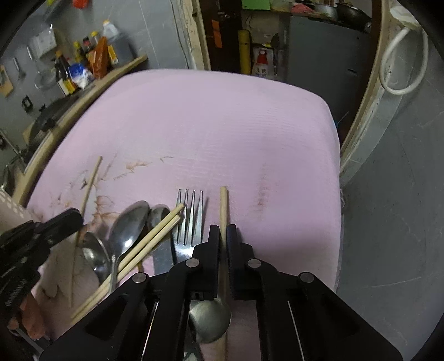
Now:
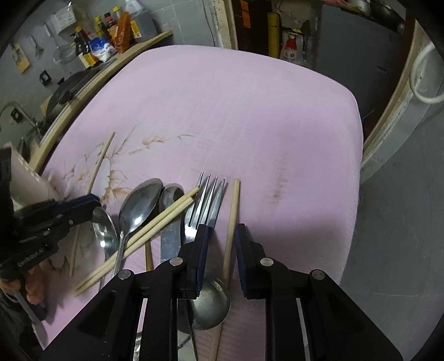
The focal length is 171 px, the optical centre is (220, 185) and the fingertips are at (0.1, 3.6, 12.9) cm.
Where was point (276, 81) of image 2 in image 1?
[248, 98]
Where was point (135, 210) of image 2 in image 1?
[124, 233]
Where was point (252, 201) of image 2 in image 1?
[237, 212]
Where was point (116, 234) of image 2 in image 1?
[108, 258]
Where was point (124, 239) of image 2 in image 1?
[116, 262]
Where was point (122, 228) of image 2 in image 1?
[114, 252]
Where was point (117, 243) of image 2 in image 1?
[109, 267]
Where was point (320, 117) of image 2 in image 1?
[294, 127]
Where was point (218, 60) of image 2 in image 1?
[192, 82]
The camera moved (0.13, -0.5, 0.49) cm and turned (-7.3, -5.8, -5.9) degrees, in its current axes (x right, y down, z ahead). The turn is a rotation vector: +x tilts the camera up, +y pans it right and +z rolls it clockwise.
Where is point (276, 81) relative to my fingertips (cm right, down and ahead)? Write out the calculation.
Match in image 1: (248, 98)
Lens distortion: too large to triangulate
Depth by eye: about 17.9 cm
Right of the camera: about 7.1 cm
Down from the camera: about -13.1 cm
Offset = (right, down, depth) - fingertips = (7.1, -13.1, 17.9) - (0.1, 3.6, 12.9) = (7.0, -16.7, 5.0) cm
Between the fingers? no
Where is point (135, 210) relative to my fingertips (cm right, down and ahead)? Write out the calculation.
Match in image 1: (124, 233)
Lens distortion: too large to triangulate
Depth by eye: about 13.1 cm
Right of the camera: about -7.2 cm
Down from the camera: about 2.2 cm
Offset = (right, down, depth) - fingertips = (-7.2, 2.2, 13.1) - (0.1, 3.6, 12.9) = (-7.3, -1.4, 0.2) cm
Between the fingers? no
